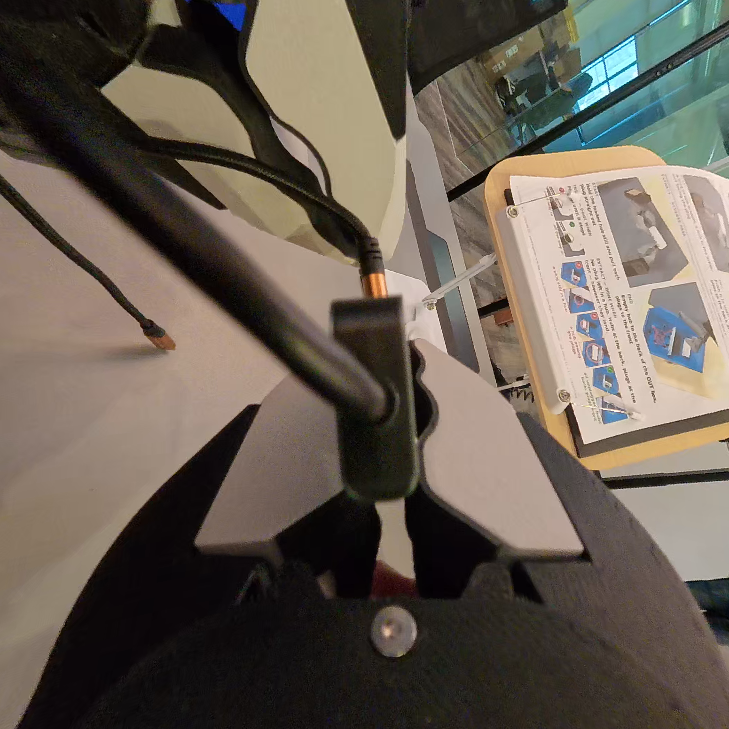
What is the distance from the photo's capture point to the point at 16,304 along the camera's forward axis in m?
0.21

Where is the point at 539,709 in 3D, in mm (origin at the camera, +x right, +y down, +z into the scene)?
(20, 39, 41)

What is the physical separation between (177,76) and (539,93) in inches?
251.92

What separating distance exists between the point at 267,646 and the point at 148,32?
0.13 metres

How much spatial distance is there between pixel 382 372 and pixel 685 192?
0.56 meters

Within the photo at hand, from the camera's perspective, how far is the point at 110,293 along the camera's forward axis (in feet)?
0.81

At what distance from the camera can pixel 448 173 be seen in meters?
2.98

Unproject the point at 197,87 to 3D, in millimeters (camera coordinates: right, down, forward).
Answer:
(-39, -66, 96)

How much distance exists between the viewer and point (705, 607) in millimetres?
2353

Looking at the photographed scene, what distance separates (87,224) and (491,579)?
0.30 m

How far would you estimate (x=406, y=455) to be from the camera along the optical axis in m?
0.06

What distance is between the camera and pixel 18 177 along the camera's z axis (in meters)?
0.23

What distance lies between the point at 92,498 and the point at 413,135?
761 mm

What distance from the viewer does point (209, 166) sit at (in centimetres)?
11.5

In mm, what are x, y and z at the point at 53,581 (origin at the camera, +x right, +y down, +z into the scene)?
(-148, 105, 192)

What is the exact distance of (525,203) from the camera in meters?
0.39

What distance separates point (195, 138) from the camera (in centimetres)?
10.7

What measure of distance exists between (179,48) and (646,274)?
1.500ft
